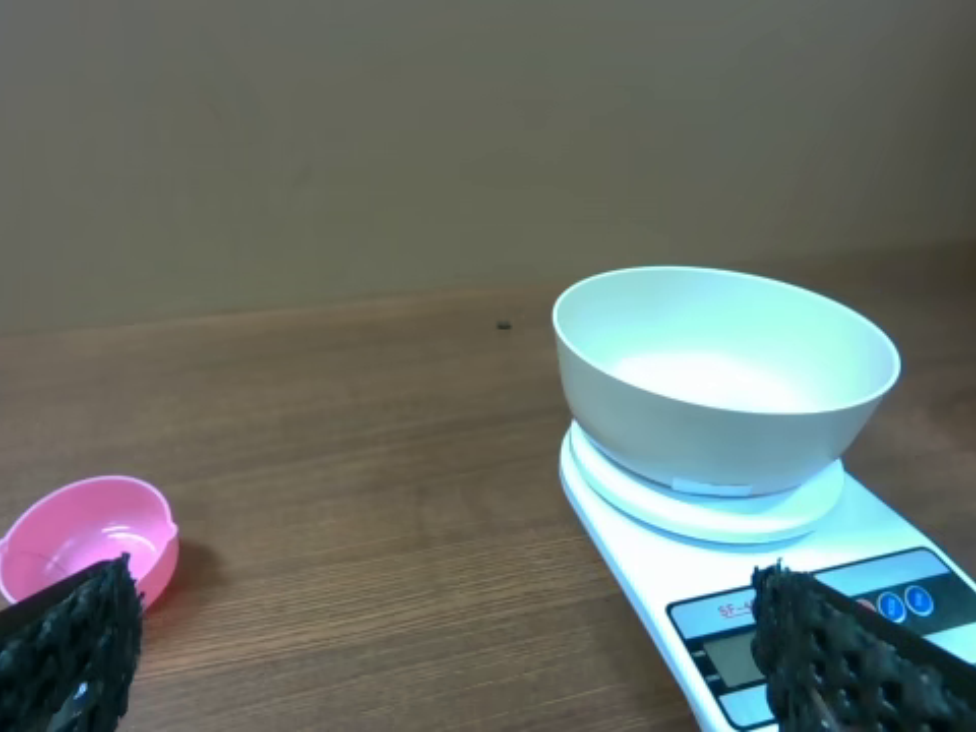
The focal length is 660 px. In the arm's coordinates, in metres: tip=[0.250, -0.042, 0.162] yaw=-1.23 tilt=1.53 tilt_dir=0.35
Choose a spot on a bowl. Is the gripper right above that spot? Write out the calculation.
Bowl: at (728, 375)
Spot straight below the gripper: below the picture
Error right in the picture ≈ 0.164 m
Error up in the picture ≈ 0.288 m
Picture right, in the arm's axes = (cos(yaw), sin(yaw)) = (cos(-1.23), sin(-1.23)) = (0.334, -0.942)
Picture up, in the arm's axes = (-sin(yaw), cos(yaw)) = (0.942, 0.334)
Move = error right × picture right + error up × picture up = 0.164 × (0.334, -0.942) + 0.288 × (0.942, 0.334) = (0.326, -0.058) m
New position = tip + move = (0.250, -0.042) + (0.326, -0.058) = (0.576, -0.100) m
Distance to move = √(0.326² + (-0.058)²) = 0.331 m
Lined up (within 0.02 m)? 0.331 ≥ 0.02, so no
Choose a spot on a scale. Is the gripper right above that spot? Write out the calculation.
Scale: at (684, 541)
Spot straight below the gripper: below the picture
Error right in the picture ≈ 0.105 m
Error up in the picture ≈ 0.167 m
Picture right, in the arm's axes = (cos(yaw), sin(yaw)) = (cos(-1.23), sin(-1.23)) = (0.334, -0.942)
Picture up, in the arm's axes = (-sin(yaw), cos(yaw)) = (0.942, 0.334)
Move = error right × picture right + error up × picture up = 0.105 × (0.334, -0.942) + 0.167 × (0.942, 0.334) = (0.192, -0.043) m
New position = tip + move = (0.250, -0.042) + (0.192, -0.043) = (0.442, -0.085) m
Distance to move = √(0.192² + (-0.043)²) = 0.197 m
Lined up (within 0.02 m)? 0.197 ≥ 0.02, so no
